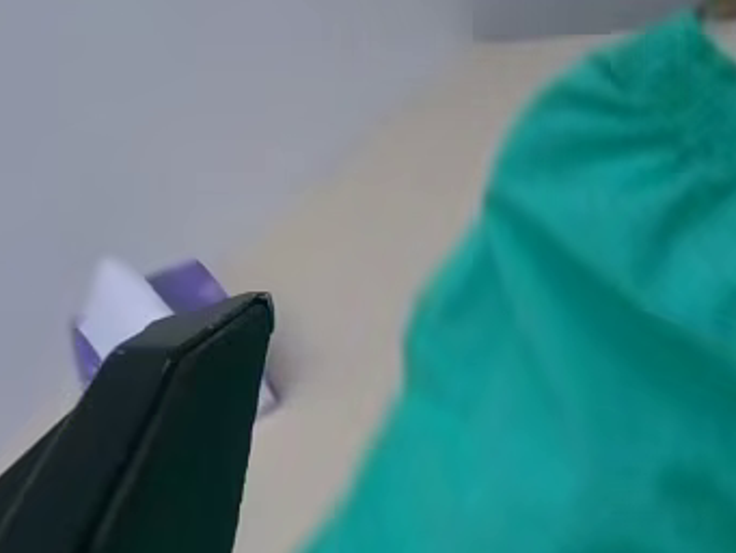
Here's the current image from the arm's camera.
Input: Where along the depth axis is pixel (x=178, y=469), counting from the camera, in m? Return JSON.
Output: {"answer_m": 0.076}
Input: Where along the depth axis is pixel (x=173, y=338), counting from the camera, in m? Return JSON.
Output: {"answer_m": 0.086}
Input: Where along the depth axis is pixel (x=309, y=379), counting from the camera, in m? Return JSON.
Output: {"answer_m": 0.522}
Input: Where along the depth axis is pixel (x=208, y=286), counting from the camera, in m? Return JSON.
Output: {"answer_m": 0.563}
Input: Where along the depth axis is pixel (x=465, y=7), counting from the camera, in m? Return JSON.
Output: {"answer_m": 0.893}
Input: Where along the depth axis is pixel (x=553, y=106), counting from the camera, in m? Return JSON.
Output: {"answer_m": 0.234}
